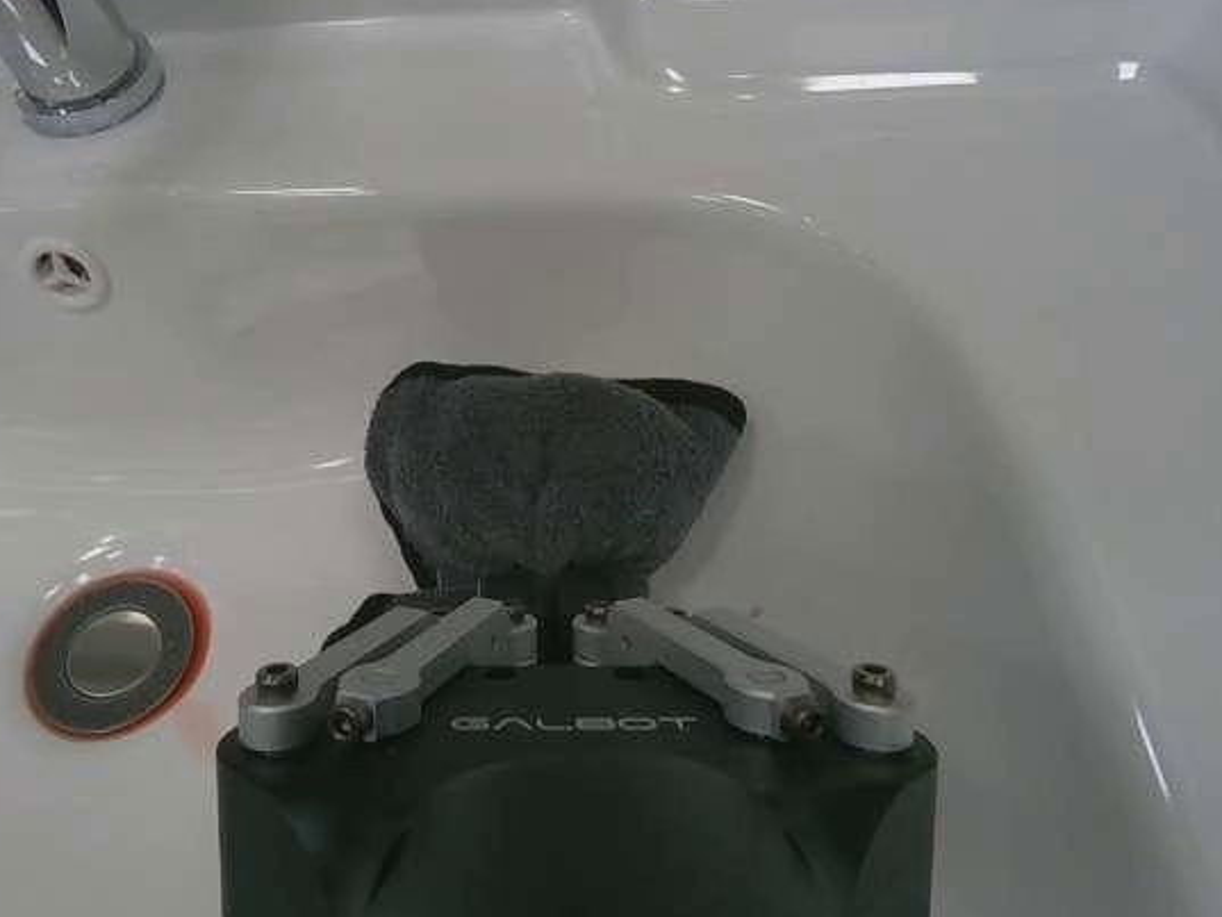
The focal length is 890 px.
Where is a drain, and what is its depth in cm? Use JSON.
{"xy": [117, 651], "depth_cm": 32.1}
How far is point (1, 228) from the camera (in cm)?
27.8
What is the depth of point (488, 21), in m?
0.306
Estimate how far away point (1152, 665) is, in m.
0.154
